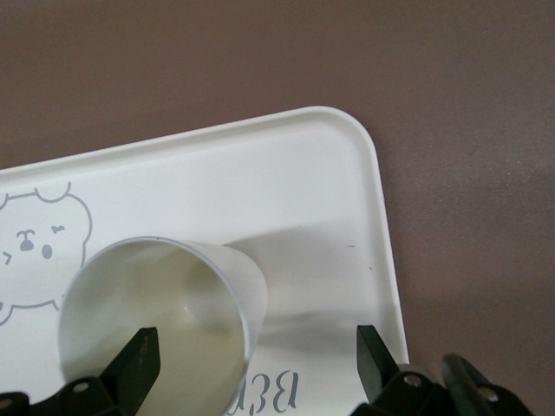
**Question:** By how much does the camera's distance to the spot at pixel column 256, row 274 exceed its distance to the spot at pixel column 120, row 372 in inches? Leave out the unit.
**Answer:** 2.8

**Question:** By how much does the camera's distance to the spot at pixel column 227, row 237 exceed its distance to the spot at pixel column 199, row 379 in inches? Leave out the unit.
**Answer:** 1.6

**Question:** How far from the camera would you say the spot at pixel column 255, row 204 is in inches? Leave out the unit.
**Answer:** 7.9

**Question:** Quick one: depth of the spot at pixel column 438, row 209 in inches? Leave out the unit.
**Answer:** 7.3

